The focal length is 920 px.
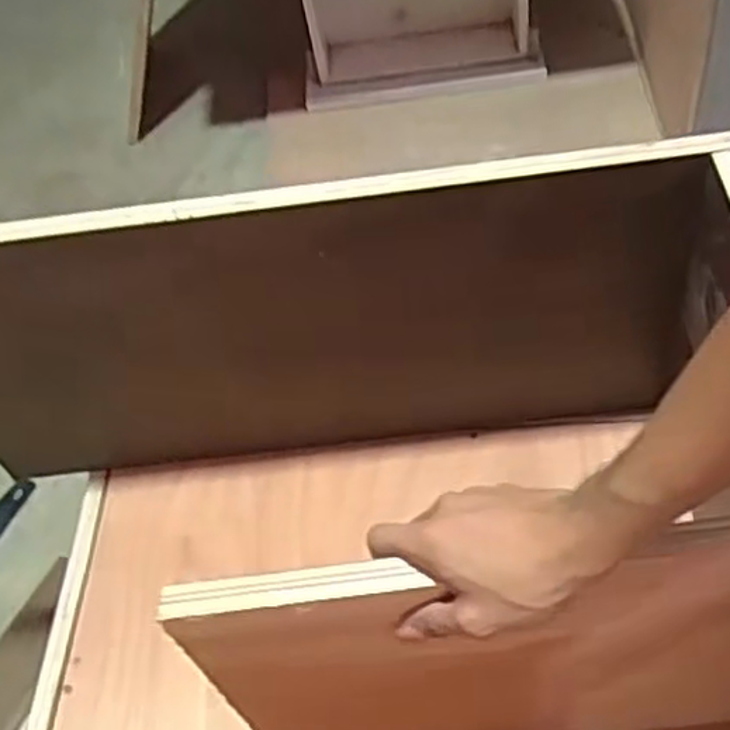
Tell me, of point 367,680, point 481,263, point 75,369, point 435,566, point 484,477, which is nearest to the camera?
point 435,566

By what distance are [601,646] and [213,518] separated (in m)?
0.474

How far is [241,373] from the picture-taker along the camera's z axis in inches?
34.47

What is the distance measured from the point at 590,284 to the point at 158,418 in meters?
0.440

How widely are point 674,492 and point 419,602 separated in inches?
6.72

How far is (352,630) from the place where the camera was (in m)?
0.561

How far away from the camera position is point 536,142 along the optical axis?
206.6 centimetres

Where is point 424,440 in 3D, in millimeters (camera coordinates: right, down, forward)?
(65, 82, 972)

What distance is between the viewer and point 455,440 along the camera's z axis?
0.968 meters

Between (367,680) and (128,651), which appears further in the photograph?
(128,651)

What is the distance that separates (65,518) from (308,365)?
2.280 ft

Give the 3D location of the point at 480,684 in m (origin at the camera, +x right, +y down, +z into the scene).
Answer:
(0.084, 0.231, 0.650)

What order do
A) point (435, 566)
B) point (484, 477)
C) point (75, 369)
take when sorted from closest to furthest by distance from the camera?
1. point (435, 566)
2. point (75, 369)
3. point (484, 477)

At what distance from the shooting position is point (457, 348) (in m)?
0.852

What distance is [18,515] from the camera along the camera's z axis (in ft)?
4.501

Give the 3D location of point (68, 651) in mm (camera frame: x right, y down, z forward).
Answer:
(-283, 277, 892)

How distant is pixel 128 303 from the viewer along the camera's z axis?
788 millimetres

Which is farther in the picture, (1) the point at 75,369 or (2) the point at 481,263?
(1) the point at 75,369

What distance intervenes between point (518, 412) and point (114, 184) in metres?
1.353

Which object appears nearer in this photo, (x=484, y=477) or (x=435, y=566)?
(x=435, y=566)

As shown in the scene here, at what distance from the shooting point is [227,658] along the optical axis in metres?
0.572

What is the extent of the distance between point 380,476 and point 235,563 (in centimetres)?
17.2

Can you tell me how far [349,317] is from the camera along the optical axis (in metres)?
0.806
